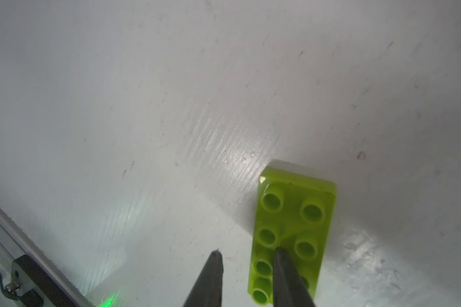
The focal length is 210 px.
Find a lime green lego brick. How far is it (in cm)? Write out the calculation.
Location: (295, 222)
Edge pixels: (253, 235), (326, 242)
Apparent span = sqrt((326 - 253)**2 + (242 - 235)**2) = 73 px
Actual span ~ 3.0 cm
Distance from the camera = focal length * actual span / apparent span = 210 * 3.0 / 73 = 8.6 cm
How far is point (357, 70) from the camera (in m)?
0.08
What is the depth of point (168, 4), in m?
0.10
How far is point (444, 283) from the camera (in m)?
0.08
